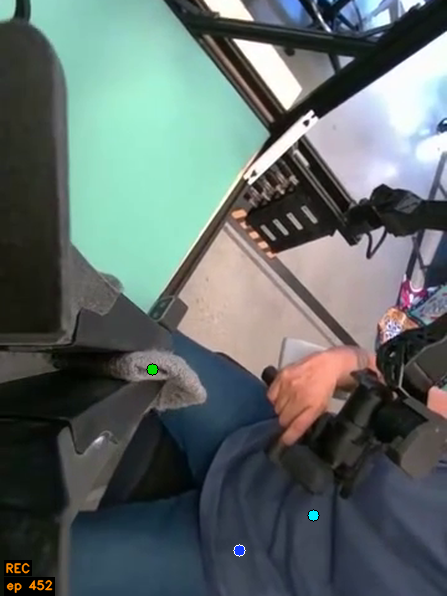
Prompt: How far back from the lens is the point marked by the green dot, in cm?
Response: 8.9 cm

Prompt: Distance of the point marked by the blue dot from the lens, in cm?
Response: 59.5 cm

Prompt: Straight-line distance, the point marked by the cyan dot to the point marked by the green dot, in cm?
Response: 53.0 cm

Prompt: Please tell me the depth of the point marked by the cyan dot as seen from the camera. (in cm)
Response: 52.1 cm

